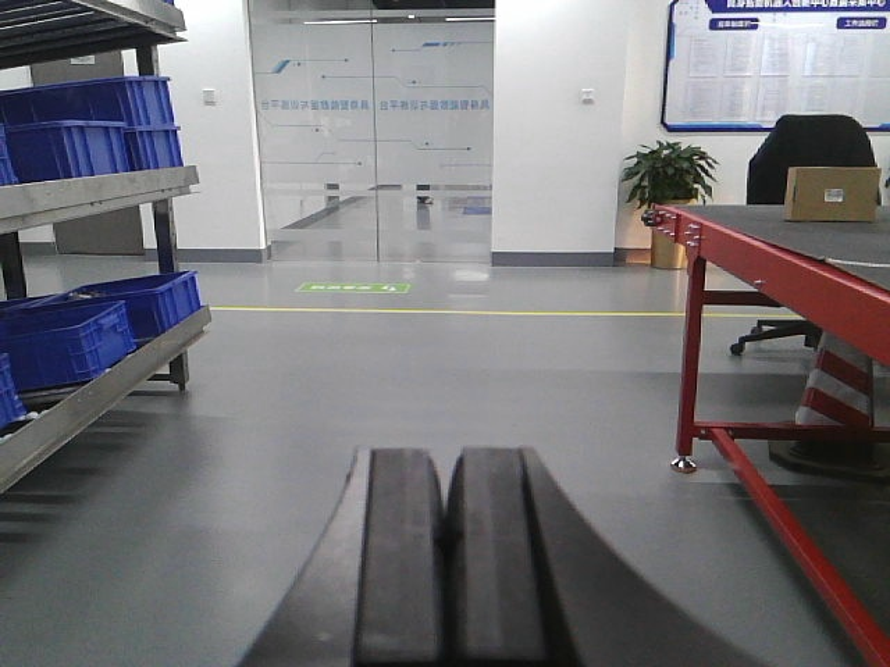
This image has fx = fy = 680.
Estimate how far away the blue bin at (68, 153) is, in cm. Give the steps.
Actual size ~ 13.6 cm
Edge pixels: (65, 121), (71, 177)
Size in the image = sqrt((71 - 65)**2 + (177 - 121)**2) = 56 px
Depth = focal length * actual size / size in the image = 680 * 13.6 / 56 = 165.1 cm
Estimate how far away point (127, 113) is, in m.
2.12
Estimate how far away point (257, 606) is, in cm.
149.3
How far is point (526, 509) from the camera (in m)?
0.10
